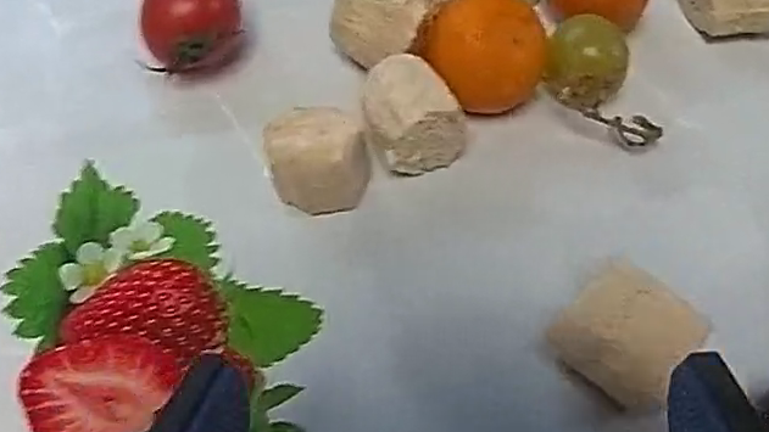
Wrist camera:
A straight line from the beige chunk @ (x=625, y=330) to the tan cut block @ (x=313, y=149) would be 8.5 centimeters long.
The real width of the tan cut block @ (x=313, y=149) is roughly 2.5 centimeters.
